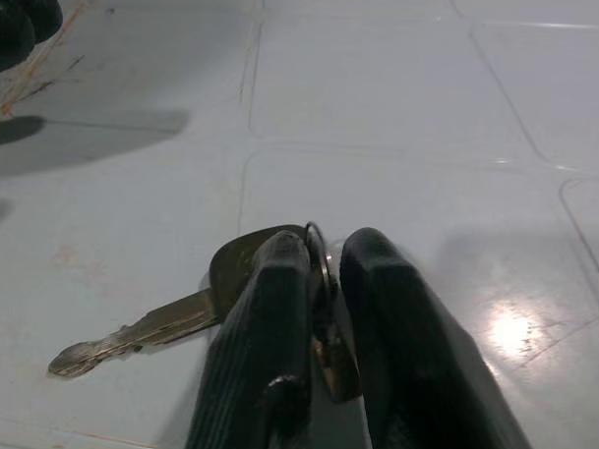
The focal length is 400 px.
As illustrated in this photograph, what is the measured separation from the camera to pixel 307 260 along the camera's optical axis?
87 millimetres

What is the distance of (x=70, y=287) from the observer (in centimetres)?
11.4

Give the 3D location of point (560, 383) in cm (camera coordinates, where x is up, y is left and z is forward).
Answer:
(-3.9, -6.4, 9.8)

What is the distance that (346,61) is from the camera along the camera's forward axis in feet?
0.604

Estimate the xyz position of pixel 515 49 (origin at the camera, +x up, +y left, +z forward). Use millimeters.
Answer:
(83, -103, 189)

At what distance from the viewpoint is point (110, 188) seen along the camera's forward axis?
138 mm

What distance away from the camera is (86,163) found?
0.145 m

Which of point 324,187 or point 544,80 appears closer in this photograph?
point 324,187

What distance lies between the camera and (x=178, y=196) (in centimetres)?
13.5

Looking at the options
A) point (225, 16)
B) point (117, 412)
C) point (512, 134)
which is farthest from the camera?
point (225, 16)

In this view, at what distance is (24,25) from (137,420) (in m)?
0.104

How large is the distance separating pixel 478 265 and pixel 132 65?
171 mm

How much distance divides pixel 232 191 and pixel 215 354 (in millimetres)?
79

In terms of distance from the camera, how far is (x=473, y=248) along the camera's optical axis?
0.123 metres

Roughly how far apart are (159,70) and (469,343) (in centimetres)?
17.4

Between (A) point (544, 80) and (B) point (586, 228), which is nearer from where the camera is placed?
(B) point (586, 228)

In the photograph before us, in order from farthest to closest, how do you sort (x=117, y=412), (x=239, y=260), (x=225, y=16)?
1. (x=225, y=16)
2. (x=239, y=260)
3. (x=117, y=412)

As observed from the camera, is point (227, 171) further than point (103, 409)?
Yes

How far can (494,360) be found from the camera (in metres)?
0.102

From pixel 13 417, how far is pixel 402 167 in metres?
0.132

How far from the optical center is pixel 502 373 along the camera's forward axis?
0.100 meters

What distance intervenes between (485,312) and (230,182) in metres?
0.090

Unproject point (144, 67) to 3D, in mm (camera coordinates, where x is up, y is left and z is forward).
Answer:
(73, 72, 185)
